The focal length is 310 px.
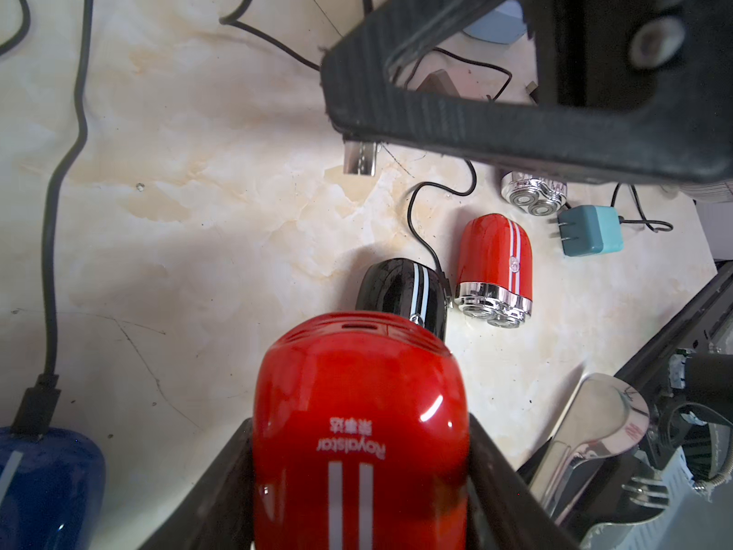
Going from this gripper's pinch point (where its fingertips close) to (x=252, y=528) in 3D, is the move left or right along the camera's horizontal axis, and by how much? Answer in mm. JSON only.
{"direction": "left", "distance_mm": 27}

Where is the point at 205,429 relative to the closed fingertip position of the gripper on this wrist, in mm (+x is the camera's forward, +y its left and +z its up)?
(44, 70, -19)

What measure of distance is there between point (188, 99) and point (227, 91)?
21 mm

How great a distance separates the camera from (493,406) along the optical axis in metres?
0.229

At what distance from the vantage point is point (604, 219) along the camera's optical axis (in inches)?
11.24

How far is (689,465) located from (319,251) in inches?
15.83

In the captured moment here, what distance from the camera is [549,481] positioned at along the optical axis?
0.726 ft

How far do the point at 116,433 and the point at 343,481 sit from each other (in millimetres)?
116

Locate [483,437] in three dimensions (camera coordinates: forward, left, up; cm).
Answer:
(8.6, -3.1, -4.1)

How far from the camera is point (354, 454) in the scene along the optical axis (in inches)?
2.70

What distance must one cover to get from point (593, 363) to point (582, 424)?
7.3cm

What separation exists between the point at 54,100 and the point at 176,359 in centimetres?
12.2

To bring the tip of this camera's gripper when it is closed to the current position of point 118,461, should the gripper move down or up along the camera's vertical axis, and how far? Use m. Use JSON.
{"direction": "down", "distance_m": 0.025}

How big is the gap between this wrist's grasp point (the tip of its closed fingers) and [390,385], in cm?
3.8

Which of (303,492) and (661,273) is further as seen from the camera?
(661,273)

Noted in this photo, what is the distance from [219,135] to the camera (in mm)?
162

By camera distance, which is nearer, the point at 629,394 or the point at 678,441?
the point at 629,394

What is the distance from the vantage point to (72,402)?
0.120 m

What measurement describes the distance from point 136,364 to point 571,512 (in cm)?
30.8

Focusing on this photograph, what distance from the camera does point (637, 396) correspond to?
0.810ft

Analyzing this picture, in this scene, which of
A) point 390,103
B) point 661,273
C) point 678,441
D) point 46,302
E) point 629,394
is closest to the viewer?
point 390,103

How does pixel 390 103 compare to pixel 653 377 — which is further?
pixel 653 377

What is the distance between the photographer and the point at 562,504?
0.222 meters

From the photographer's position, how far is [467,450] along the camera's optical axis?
8.1cm

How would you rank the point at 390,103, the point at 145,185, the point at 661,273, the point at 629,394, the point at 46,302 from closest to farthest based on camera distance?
the point at 390,103, the point at 46,302, the point at 145,185, the point at 629,394, the point at 661,273

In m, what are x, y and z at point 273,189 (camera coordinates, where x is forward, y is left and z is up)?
(0.173, 0.054, 0.046)

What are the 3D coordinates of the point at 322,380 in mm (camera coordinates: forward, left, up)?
(69, 10, -22)
